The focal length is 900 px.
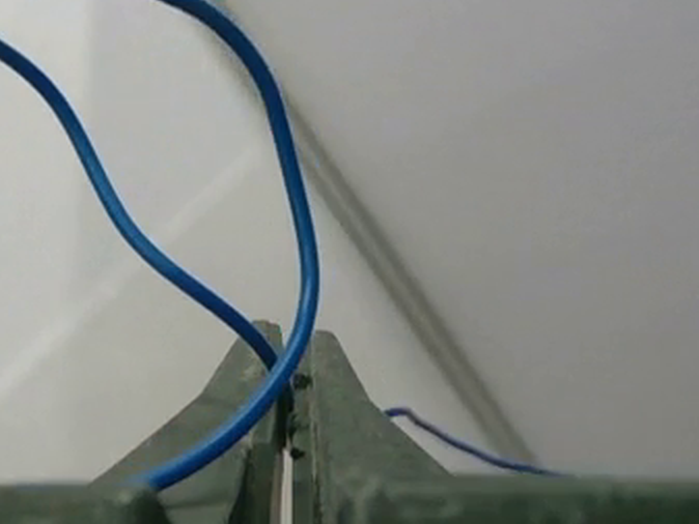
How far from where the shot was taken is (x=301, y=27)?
3.049 feet

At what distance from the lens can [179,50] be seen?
36.67 inches

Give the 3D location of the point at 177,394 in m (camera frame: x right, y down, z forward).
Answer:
(-0.161, 0.123, 0.828)

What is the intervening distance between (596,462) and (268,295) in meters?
0.45

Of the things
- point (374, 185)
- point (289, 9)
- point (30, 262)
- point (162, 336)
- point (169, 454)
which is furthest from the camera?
point (374, 185)

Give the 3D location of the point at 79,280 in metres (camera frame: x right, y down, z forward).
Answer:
(-0.240, 0.016, 0.783)

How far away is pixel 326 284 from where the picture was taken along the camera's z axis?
3.289 ft

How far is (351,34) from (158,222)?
27.3cm

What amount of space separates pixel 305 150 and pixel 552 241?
0.942ft

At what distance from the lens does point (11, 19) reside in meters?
0.80

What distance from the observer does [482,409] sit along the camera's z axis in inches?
43.67

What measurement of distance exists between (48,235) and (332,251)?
350 mm

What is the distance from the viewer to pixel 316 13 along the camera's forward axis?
0.91m

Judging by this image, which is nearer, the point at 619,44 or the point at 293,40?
the point at 619,44

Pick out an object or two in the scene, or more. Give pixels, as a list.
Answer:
- blue cable (249, 88)

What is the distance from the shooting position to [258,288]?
3.048 feet

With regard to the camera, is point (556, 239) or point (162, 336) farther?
point (556, 239)

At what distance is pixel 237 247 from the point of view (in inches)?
36.39
